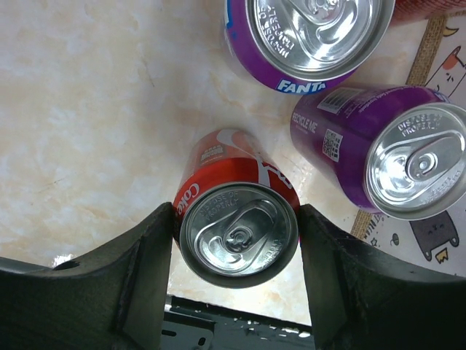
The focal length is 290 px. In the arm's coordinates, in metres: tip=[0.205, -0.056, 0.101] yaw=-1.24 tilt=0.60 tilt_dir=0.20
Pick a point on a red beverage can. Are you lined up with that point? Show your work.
Red beverage can: at (237, 204)
Where the gripper would land if lowered straight down: (238, 212)
Gap right in the picture ≈ -0.002 m
Gap up in the picture ≈ 0.015 m
Picture right, in the arm's axes = (cos(yaw), sin(yaw)) = (cos(-1.24), sin(-1.24)) = (0.325, -0.946)
Picture up, in the arm's axes = (-sin(yaw), cos(yaw)) = (0.946, 0.325)
Move = gap right × picture right + gap up × picture up = -0.002 × (0.325, -0.946) + 0.015 × (0.946, 0.325) = (0.014, 0.007) m
New position = tip + move = (0.205, -0.056) + (0.014, 0.007) = (0.219, -0.049) m
Distance to move = √(0.014² + 0.007²) = 0.016 m
Lined up (within 0.02 m)? 0.016 < 0.02, so yes
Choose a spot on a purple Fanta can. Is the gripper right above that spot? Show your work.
Purple Fanta can: at (389, 144)
Where the gripper would land if lowered straight down: (238, 212)
Gap right in the picture ≈ 0.063 m
Gap up in the picture ≈ 0.039 m
Picture right, in the arm's axes = (cos(yaw), sin(yaw)) = (cos(-1.24), sin(-1.24)) = (0.325, -0.946)
Picture up, in the arm's axes = (-sin(yaw), cos(yaw)) = (0.946, 0.325)
Move = gap right × picture right + gap up × picture up = 0.063 × (0.325, -0.946) + 0.039 × (0.946, 0.325) = (0.057, -0.047) m
New position = tip + move = (0.205, -0.056) + (0.057, -0.047) = (0.262, -0.103) m
Distance to move = √(0.057² + (-0.047)²) = 0.074 m
Lined up (within 0.02 m)? 0.074 ≥ 0.02, so no
